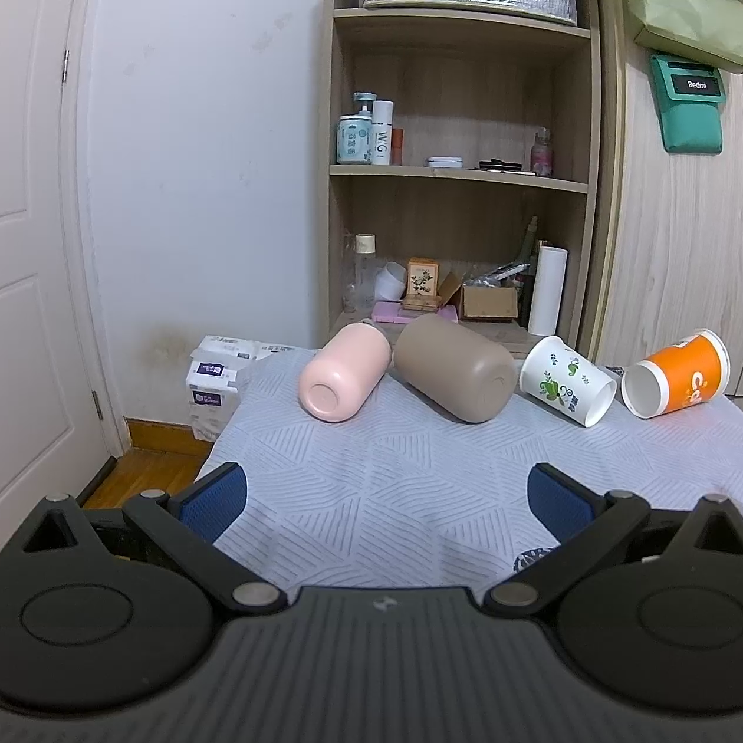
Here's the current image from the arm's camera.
> Would cropping away the right half of the photo leave the white floral paper cup at (568, 380) in it?
no
> If the taupe cup at (453, 368) were packed so it is in the same image column as the pink cup at (341, 374), would that mean pushing it right?
no
> Reading the scene right to left like a line of text, which comes first, the pink cup at (341, 374) or the taupe cup at (453, 368)?
the taupe cup
